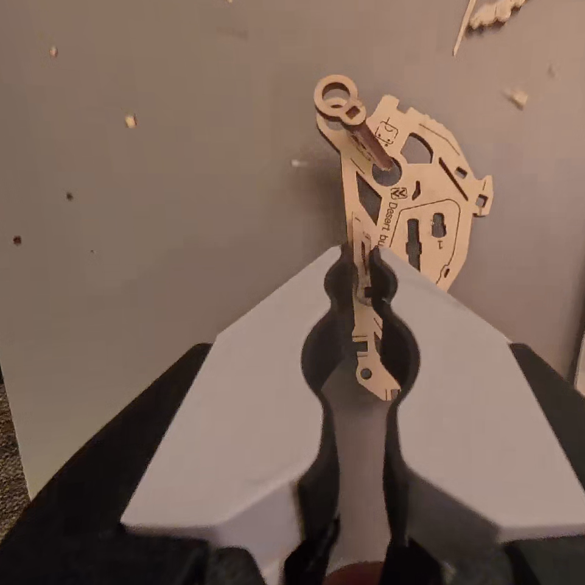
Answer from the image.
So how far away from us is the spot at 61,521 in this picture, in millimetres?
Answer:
About 68 millimetres.
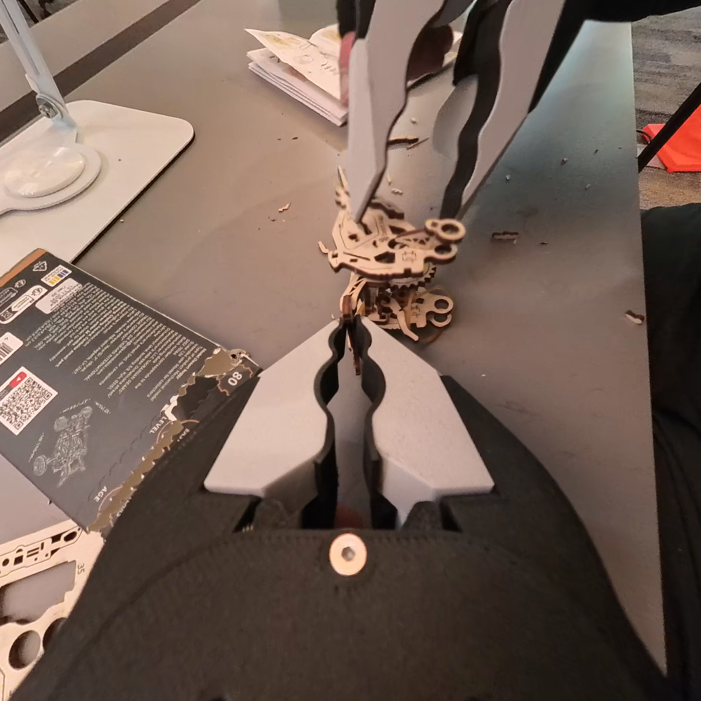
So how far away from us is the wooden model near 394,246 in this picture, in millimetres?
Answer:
About 148 millimetres.
